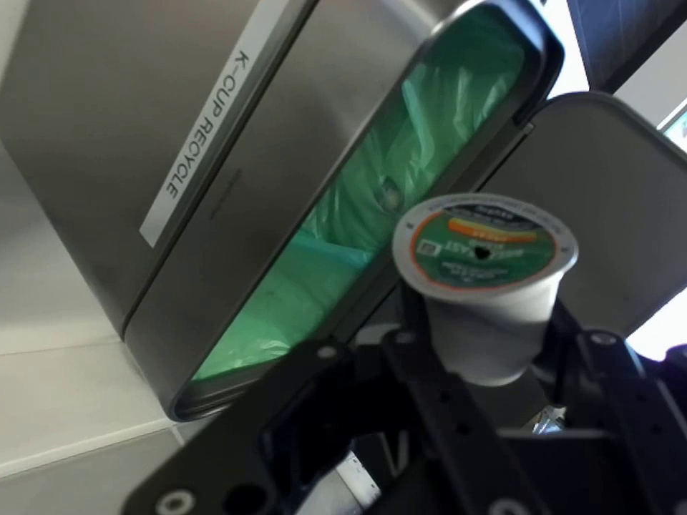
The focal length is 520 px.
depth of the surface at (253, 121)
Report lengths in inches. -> 7.7 in
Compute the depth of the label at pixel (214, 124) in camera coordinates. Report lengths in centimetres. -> 20.7 cm
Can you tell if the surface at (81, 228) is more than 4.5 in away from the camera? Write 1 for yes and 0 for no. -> 1
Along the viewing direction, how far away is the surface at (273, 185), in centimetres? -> 19.3 cm
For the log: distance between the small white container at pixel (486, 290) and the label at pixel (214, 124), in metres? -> 0.129 m
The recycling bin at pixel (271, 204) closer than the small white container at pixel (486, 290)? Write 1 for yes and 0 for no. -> 0
